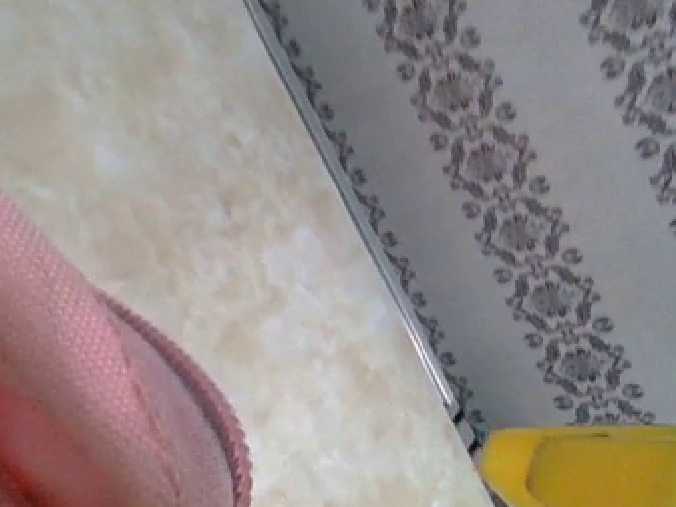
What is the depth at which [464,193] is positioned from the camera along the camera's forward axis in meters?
0.647

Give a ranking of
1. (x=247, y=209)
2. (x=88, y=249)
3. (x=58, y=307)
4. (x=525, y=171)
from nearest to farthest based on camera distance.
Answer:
(x=58, y=307) → (x=88, y=249) → (x=247, y=209) → (x=525, y=171)

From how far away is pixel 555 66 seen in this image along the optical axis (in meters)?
0.580

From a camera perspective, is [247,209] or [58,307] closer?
[58,307]

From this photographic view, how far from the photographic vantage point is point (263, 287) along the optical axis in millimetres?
496

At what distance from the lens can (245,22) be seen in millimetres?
563

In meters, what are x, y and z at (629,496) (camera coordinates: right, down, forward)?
(0.067, 0.057, 0.193)

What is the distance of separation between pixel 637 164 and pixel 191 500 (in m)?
0.558

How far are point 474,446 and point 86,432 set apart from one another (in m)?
0.638

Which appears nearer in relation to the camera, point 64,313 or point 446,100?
point 64,313

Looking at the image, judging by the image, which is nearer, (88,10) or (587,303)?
(88,10)

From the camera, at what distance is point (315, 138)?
0.624 m

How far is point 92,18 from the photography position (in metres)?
0.447

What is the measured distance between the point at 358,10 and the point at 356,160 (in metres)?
0.122

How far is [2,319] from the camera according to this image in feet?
0.246

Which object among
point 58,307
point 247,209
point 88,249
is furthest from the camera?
point 247,209

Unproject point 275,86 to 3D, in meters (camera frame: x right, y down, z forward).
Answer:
(-0.046, -0.121, 0.568)

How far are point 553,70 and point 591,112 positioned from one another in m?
0.039

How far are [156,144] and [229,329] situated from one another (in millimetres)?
119

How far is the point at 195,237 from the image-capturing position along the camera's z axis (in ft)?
1.513

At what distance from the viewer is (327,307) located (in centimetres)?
54.2

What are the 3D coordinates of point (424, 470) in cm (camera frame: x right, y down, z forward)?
(6.1, 15.8, 57.8)

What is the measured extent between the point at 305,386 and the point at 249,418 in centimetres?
5.7
